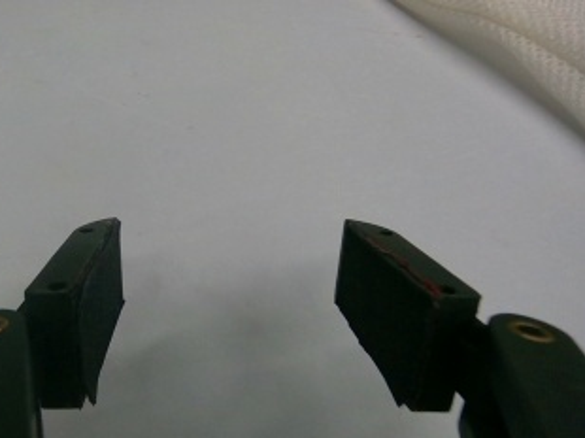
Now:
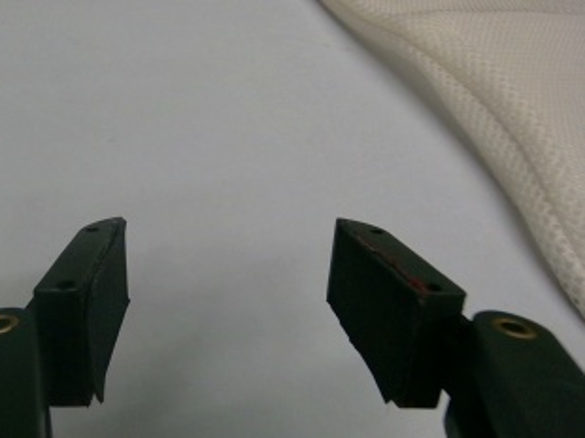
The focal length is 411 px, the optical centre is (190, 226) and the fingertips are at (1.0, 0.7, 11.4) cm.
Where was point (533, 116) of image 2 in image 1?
out of view
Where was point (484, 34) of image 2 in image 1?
[576, 4]
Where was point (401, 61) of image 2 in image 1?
[481, 41]
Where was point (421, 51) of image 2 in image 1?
[505, 27]
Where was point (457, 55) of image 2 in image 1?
[548, 26]
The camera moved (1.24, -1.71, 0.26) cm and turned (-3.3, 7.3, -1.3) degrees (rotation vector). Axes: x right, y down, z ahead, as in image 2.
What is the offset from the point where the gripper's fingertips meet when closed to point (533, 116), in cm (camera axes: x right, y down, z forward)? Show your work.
Same point in image 1: out of view, so can't triangulate
Depth ≈ 20.7 cm
Right of the camera = (x - centre x) · depth / focal length = (533 - 190) · 20.7 / 411 = 17.3 cm
Down from the camera = (y - centre y) · depth / focal length = (116 - 226) · 20.7 / 411 = -5.5 cm
Offset = (right, down, depth) - fingertips = (17.3, -5.5, 20.7) - (1.0, 0.7, 11.4) = (16.3, -6.2, 9.3) cm
Between the fingers? no
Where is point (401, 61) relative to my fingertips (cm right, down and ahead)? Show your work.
Same point in image 1: (481, 41)
Lens distortion: small
Corrected for the turn = (481, 41) rotated by (3.3, -7.3, 1.3) degrees = (419, 33)
Parallax in y = 33 - 61 = -28 px
Pixels from centre = 33 - 226 = -193 px
Depth = (focal length · move down - pixels from centre · move ahead) / parallax = (411 · (-1.71) - (-193) · 0.26) / (-28) = (-702.81 - (-50.18)) / (-28) = -652.63 / (-28) = 23.3 cm
Right of the camera ≈ 12.0 cm
Down from the camera ≈ -9.5 cm
Offset = (right, down, depth) - fingertips = (12.0, -9.5, 23.3) - (1.0, 0.7, 11.4) = (11.0, -10.2, 11.9) cm
Between the fingers? no
